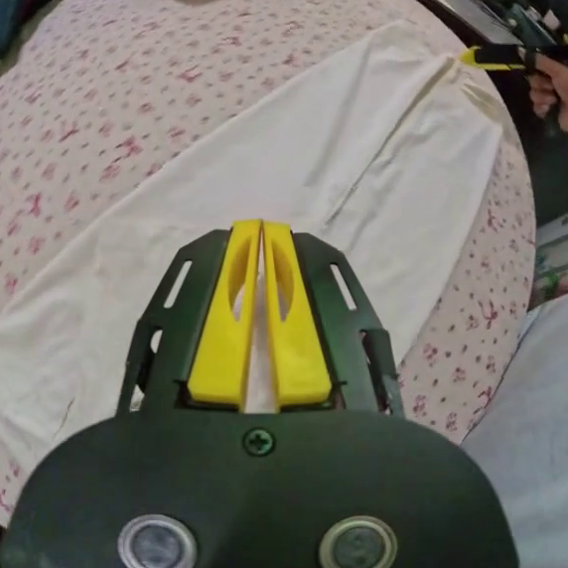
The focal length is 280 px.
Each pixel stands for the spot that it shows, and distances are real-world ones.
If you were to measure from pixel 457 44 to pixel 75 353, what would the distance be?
0.742 meters

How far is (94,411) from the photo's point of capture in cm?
16.8

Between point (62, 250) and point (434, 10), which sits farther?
point (434, 10)

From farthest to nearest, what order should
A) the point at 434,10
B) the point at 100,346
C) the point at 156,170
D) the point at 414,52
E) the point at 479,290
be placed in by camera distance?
the point at 434,10 > the point at 414,52 > the point at 479,290 > the point at 156,170 > the point at 100,346

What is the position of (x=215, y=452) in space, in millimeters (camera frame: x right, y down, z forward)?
(-13, 34, 50)

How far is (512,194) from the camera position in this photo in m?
0.288

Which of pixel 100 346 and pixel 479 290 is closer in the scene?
pixel 100 346

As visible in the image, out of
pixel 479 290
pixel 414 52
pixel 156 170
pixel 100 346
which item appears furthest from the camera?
pixel 414 52

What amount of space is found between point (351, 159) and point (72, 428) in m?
0.331

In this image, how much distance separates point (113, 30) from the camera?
0.225 meters

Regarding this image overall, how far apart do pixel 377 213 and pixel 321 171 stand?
64 mm

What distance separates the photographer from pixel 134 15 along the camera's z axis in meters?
0.236

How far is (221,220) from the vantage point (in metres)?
0.211

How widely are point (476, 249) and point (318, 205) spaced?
0.181 metres

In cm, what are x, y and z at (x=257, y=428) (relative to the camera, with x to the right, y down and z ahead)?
(-0.5, 3.0, 5.5)

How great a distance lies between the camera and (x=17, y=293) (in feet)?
0.549

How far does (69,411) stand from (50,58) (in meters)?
0.424

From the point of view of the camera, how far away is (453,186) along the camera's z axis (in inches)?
10.26

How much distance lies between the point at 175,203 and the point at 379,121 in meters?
0.229

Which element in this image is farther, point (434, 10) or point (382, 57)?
point (434, 10)

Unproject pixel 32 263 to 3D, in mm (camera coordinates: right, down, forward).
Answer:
(-209, -5, 174)

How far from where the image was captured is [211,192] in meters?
0.213

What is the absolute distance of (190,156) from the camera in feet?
0.707
